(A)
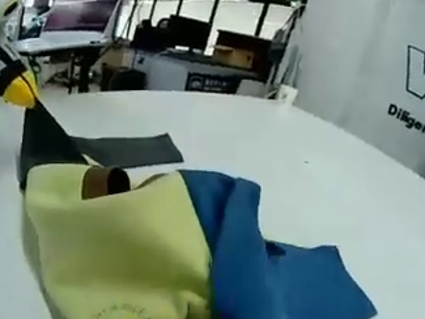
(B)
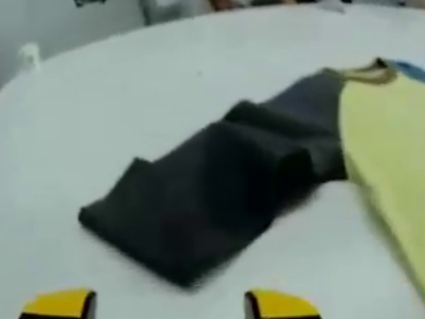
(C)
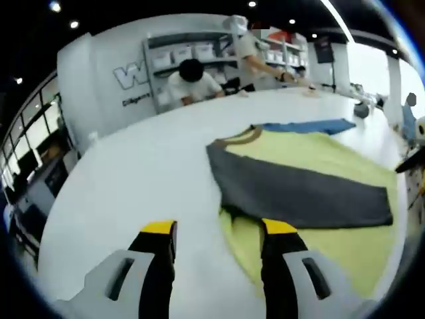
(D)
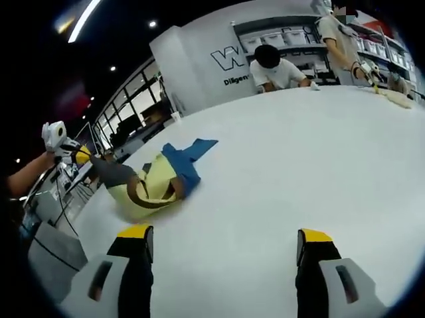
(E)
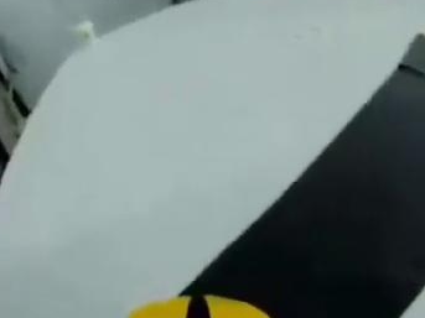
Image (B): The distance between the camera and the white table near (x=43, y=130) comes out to 0.3 m.
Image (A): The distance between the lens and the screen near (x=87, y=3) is 0.7 m.
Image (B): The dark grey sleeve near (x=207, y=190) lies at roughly 0.2 m from the camera.
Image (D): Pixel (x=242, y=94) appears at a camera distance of 2.4 m.
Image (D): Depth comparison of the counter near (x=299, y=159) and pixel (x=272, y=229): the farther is the counter near (x=299, y=159).
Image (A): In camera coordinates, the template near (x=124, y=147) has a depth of 0.4 m.
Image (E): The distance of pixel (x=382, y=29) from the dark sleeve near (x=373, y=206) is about 0.4 m.
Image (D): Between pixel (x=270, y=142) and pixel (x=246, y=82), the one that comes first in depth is pixel (x=270, y=142).
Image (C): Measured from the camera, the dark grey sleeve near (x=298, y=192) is 0.2 m away.
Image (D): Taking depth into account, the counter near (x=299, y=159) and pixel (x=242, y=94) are 2.6 m apart.
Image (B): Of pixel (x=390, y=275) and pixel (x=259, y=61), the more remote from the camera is pixel (x=259, y=61).
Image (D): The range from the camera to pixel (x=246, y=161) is 0.3 m.
